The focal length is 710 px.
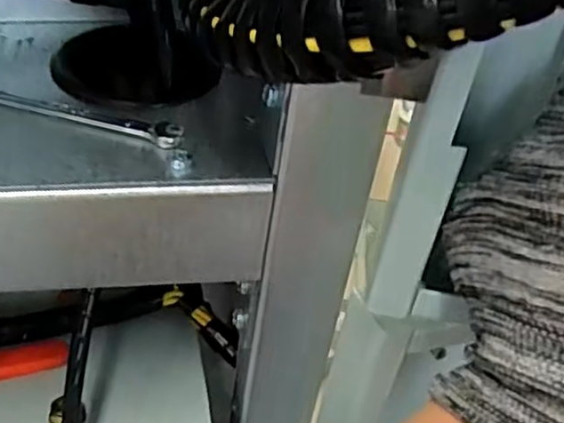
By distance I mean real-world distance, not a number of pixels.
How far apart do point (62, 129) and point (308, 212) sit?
0.110m

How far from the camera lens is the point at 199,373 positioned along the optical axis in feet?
1.359

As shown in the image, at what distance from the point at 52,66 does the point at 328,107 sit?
0.146 metres

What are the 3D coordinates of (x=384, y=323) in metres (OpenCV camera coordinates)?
(0.040, 0.045, 0.291)

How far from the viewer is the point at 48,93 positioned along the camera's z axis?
0.314 meters

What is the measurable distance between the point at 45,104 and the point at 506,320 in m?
0.208

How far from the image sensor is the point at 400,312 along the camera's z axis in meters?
0.270

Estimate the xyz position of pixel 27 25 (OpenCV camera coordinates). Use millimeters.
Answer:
(-137, -100, 366)

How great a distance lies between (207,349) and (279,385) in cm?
9.4

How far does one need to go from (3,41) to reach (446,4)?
255 millimetres

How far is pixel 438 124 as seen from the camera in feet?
0.733

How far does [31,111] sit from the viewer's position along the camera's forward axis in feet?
0.982

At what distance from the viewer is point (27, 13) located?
0.373m

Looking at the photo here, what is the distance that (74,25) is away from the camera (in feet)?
1.216

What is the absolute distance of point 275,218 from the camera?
297 millimetres

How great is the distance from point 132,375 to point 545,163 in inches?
11.10

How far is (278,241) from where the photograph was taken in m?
0.306

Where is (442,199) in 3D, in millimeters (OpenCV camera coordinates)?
(50, -4, 239)
